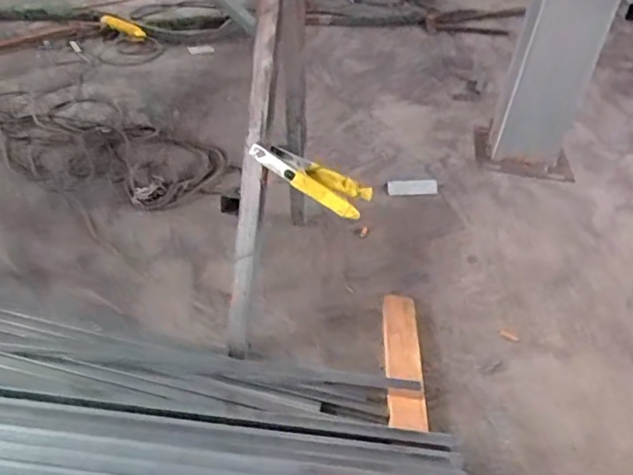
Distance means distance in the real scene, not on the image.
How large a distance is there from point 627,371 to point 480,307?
27.7 cm

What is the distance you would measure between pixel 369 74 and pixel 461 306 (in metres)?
1.27

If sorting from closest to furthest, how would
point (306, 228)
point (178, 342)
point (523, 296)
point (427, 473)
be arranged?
point (427, 473) < point (178, 342) < point (523, 296) < point (306, 228)

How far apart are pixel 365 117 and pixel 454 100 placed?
334 mm

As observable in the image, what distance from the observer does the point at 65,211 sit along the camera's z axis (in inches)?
53.16

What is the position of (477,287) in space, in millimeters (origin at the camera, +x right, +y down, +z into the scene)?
(334, 104, 1185)

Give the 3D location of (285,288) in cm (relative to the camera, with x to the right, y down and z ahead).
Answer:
(-6.5, 10.6, 119.0)

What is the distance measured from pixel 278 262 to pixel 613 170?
98.7 cm

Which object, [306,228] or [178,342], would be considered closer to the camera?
[178,342]

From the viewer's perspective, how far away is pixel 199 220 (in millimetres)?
1347

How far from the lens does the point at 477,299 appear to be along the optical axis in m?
1.15

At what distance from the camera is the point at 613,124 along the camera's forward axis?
189.3cm

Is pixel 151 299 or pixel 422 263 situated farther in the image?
pixel 422 263

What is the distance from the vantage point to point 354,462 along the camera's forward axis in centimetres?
77.9

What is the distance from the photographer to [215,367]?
3.164 ft

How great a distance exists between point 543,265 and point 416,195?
1.176 feet

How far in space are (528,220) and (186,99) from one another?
1.17 metres

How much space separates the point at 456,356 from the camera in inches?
40.59

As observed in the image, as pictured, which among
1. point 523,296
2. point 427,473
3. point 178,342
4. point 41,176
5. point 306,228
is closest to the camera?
point 427,473

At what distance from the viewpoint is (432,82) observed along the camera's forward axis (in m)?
2.05

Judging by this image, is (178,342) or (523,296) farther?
(523,296)

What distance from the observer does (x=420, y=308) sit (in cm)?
111.6

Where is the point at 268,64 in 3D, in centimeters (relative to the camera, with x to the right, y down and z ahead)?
(-6.7, -24.4, 80.3)
